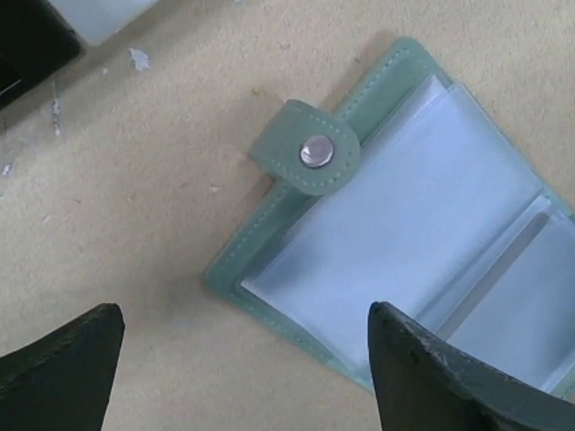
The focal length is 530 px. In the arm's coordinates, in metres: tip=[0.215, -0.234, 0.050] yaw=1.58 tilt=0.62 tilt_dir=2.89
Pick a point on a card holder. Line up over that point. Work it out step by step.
Card holder: pixel (422, 214)
Where the gripper would land: (229, 277)
Offset right in the picture ≈ 0.066 m
Offset up in the picture ≈ 0.020 m
Picture right, in the arm's axes = (cos(yaw), sin(yaw)) = (cos(1.58), sin(1.58)) = (-0.009, 1.000)
Picture up, in the arm's axes = (-sin(yaw), cos(yaw)) = (-1.000, -0.009)
Move = offset right × picture right + offset up × picture up = 0.066 × (-0.009, 1.000) + 0.020 × (-1.000, -0.009) = (-0.021, 0.066) m
New position = tip + move = (0.215, -0.234) + (-0.021, 0.066) = (0.194, -0.168) m
Length of the move = √((-0.021)² + 0.066²) = 0.069 m
Lined up before the move (within 0.02 m)? 0.069 ≥ 0.02, so no
